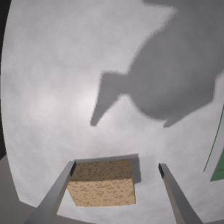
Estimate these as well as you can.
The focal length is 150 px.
<question>The spot at pixel (109, 150) is further than the box at (102, 184) by how much, in m? Answer in JSON.</question>
<answer>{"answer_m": 0.029}</answer>
<question>The spot at pixel (166, 159) is further than the spot at pixel (132, 69) by how much, in m? Answer in JSON.</question>
<answer>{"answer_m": 0.038}</answer>
<question>Depth order question: does the spot at pixel (223, 63) come after the spot at pixel (216, 114) going away from the camera? Answer in JSON.</question>
<answer>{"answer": false}</answer>
<question>So how far away from us is the spot at pixel (30, 97) in this picture, in m? Answer in JSON.</question>
<answer>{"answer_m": 0.179}</answer>
<question>What is the depth value of the spot at pixel (28, 182), in m? Answer in JSON.</question>
<answer>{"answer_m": 0.236}</answer>
<question>How far is the spot at pixel (28, 182) from the box at (102, 184), in m? Answer in JSON.</question>
<answer>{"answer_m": 0.165}</answer>
<question>Distance of the spot at pixel (30, 97) relative to the spot at pixel (132, 69), in m? Answer in JSON.</question>
<answer>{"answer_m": 0.132}</answer>
<question>Length of the straight line joining the spot at pixel (109, 150) and the spot at pixel (216, 114), in m? Answer in JSON.</question>
<answer>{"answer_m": 0.152}</answer>
